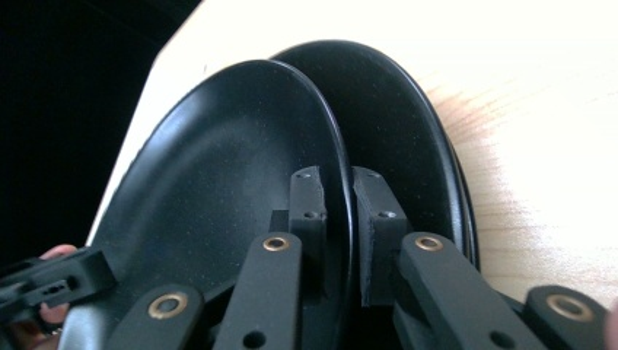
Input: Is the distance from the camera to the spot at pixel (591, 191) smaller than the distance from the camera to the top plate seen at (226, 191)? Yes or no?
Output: Yes.
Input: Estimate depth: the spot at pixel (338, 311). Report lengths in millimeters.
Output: Roughly 83 millimeters.
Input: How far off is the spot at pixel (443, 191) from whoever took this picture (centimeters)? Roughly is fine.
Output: Roughly 9 centimeters.
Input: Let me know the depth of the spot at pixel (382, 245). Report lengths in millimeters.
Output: Roughly 75 millimeters.
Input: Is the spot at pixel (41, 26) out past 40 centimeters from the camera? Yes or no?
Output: Yes.
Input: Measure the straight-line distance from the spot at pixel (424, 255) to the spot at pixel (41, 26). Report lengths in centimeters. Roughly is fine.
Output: Roughly 108 centimeters.
